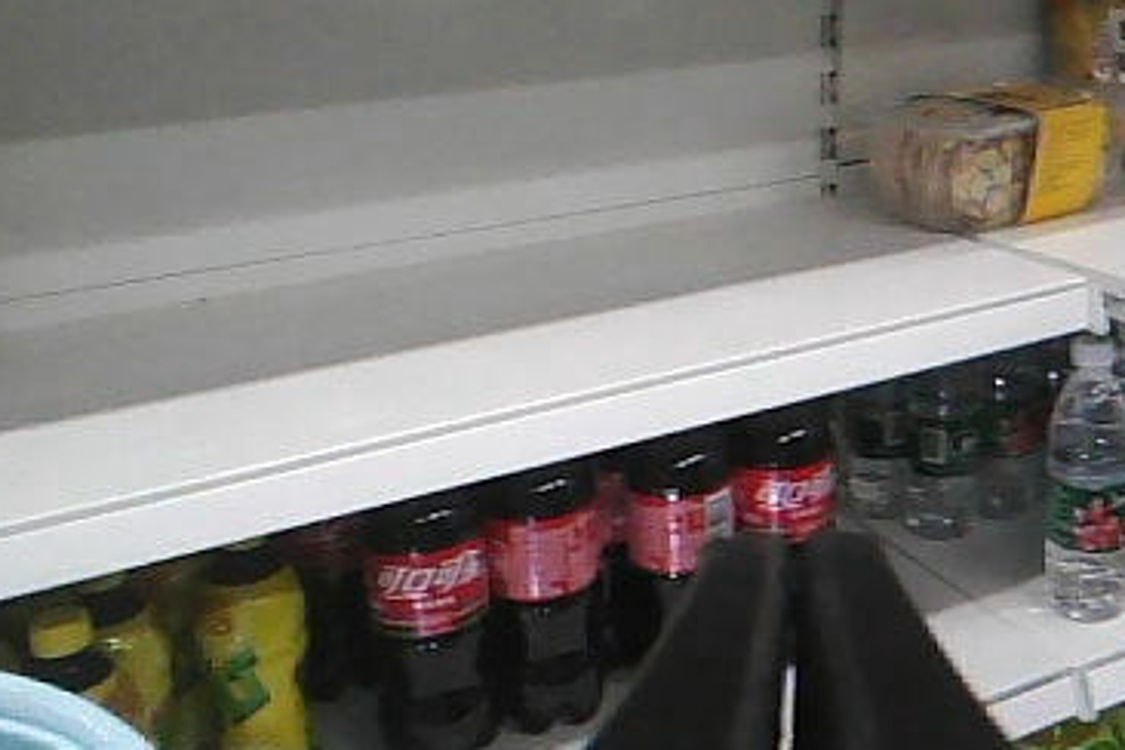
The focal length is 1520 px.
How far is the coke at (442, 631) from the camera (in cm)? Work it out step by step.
Real span ≈ 6.5 cm
Edges: (379, 638), (483, 627)
Apparent span = √((483 − 379)² + (638 − 627)²) = 105 px
Depth = focal length × real span / apparent span = 1520 × 6.5 / 105 = 94.1 cm
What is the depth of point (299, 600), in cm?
94.9
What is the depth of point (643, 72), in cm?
118.8
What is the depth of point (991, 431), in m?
1.347
